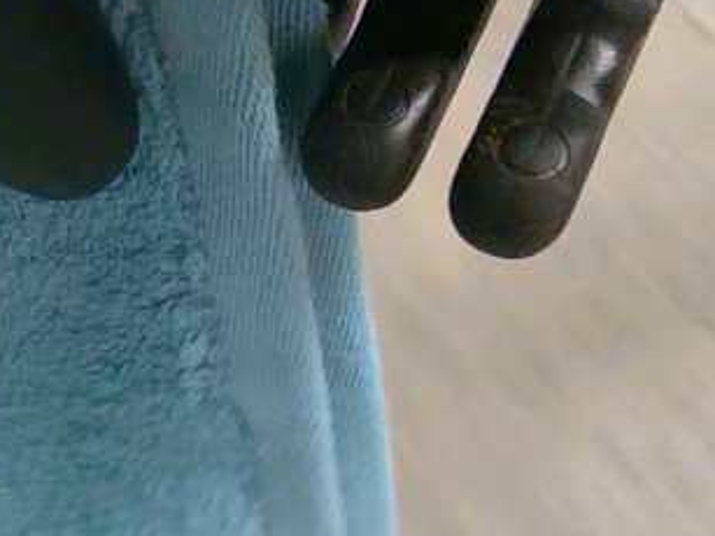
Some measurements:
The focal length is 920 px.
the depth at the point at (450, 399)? The point at (450, 399) sits about 52.3 cm away.
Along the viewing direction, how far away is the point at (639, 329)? Estimated at 52.2 cm.
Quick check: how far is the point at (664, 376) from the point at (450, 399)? Best guess: 11.2 cm.
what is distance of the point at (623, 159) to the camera 54.5 cm, roughly.
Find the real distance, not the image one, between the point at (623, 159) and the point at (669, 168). roughly 2.5 cm
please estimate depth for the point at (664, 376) I'd estimate 51.4 cm.
